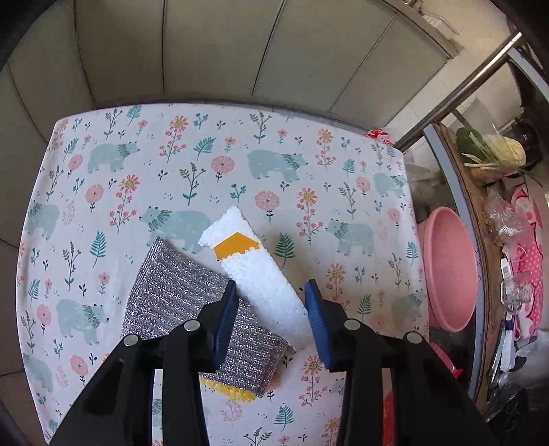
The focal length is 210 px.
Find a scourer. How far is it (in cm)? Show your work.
Position in the image: (248, 263)
Opposite edges: (240, 295), (279, 269)
Size in the image = sqrt((279 - 240)**2 + (295 - 269)**2) = 47 px
Physical size ~ 2.7 cm
Depth = focal length * physical size / size in the image = 210 * 2.7 / 47 = 12.1 cm
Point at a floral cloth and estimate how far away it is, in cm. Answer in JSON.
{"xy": [124, 177], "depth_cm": 16.4}
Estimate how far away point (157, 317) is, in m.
0.136
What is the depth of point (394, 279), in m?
0.219
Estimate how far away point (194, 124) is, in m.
0.196
